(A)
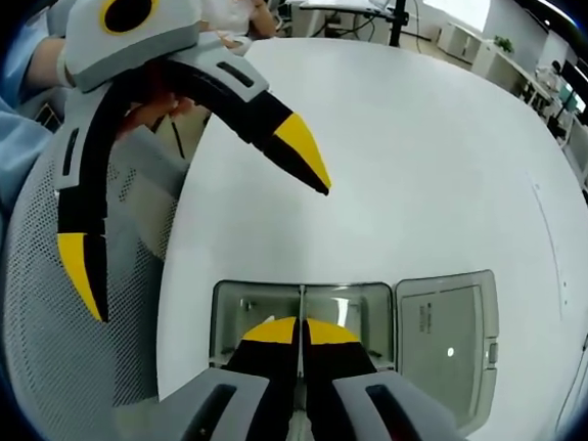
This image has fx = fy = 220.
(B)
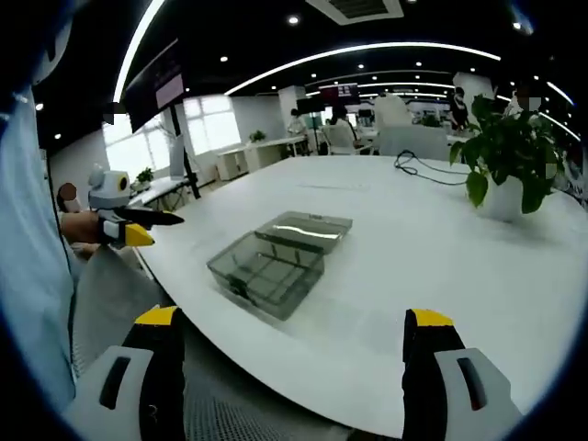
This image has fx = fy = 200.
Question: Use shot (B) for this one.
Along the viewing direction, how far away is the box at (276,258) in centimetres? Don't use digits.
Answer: Thirty-five centimetres

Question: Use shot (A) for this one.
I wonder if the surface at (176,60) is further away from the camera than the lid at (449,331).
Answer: No

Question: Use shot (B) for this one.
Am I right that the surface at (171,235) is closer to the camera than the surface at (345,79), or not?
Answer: Yes

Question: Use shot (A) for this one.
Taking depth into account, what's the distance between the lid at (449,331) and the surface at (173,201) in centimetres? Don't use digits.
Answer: Thirty centimetres

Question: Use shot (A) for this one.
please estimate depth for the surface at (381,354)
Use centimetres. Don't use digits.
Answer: Twelve centimetres

